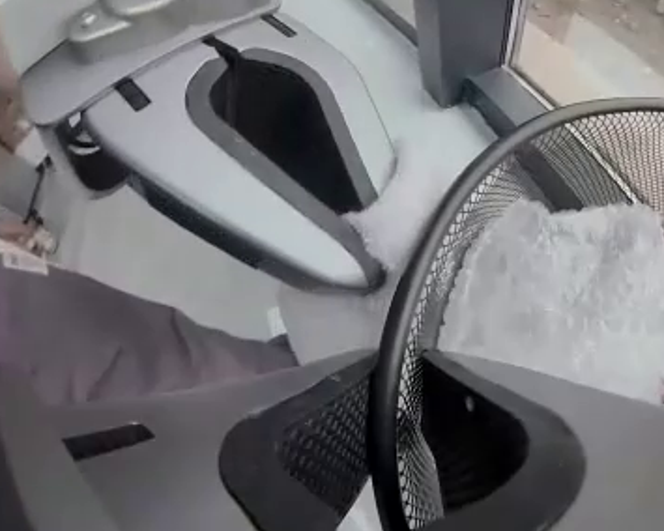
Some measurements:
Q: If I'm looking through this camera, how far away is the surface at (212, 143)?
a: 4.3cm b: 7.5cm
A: b
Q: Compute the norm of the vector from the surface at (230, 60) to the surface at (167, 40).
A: 2.3cm
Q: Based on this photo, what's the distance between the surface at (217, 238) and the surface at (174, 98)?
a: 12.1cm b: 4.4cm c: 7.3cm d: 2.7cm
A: b
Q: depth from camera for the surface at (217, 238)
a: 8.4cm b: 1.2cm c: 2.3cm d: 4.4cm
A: a
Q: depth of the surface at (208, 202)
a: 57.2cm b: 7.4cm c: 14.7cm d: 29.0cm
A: b
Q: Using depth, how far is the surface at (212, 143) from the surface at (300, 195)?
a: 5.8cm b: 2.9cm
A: b
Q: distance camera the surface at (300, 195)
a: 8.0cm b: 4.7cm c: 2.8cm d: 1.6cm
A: a
